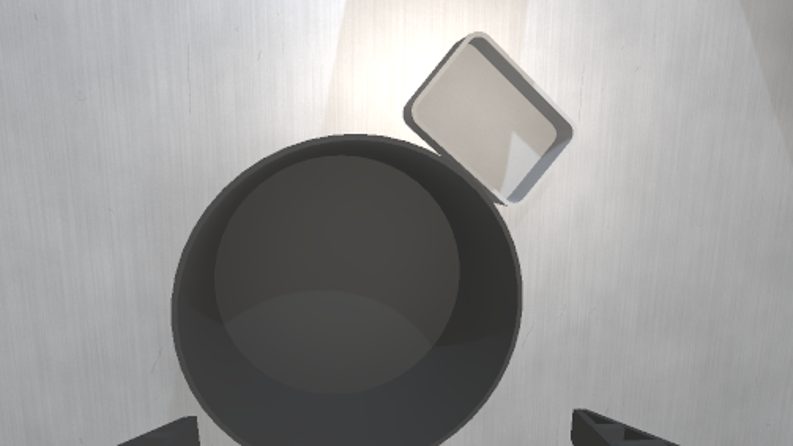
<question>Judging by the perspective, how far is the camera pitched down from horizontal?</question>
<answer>76°.</answer>
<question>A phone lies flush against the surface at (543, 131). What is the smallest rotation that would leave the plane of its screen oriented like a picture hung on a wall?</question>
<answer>89°.</answer>
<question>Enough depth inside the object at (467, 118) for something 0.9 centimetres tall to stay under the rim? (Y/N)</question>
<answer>Y.</answer>
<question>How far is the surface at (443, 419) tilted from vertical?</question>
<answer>1°.</answer>
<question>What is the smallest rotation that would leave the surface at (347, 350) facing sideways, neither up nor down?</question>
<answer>90°.</answer>
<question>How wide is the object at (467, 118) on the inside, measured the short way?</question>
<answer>4.3 centimetres.</answer>
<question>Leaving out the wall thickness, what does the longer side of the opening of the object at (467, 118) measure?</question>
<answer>6.2 centimetres.</answer>
